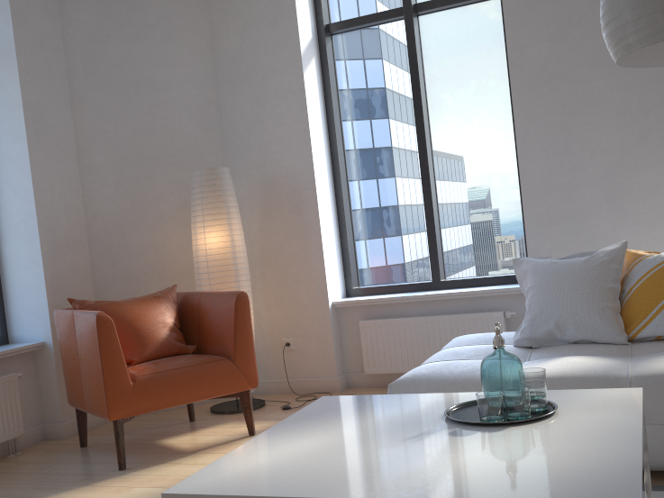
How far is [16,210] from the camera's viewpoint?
476 centimetres

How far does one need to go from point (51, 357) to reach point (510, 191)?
3.09 m

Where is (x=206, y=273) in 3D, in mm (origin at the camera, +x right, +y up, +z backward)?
(-783, -152, -4956)

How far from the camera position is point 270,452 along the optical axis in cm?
221

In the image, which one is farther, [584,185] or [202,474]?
[584,185]

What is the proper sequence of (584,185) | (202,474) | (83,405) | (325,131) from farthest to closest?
(325,131) > (584,185) > (83,405) > (202,474)

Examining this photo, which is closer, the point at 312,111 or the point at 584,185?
the point at 584,185

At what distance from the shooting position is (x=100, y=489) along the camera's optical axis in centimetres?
357

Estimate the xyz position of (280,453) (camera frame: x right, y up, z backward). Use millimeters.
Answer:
(-142, -568, -2194)

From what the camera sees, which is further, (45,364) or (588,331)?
(45,364)

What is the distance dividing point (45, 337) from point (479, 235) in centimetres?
286

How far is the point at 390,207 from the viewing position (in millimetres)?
5603

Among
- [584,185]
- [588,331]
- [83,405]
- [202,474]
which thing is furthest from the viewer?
[584,185]

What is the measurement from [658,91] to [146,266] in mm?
3272

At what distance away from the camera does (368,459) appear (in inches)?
80.6

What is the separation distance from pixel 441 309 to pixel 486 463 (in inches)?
130

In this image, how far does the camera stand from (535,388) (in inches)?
93.0

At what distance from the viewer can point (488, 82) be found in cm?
533

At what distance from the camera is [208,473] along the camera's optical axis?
81.4 inches

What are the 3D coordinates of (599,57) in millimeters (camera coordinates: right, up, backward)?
(1508, 1082, -4643)

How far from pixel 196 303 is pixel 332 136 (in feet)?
5.52

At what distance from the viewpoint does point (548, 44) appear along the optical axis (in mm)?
4738

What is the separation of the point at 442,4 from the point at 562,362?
2.98m
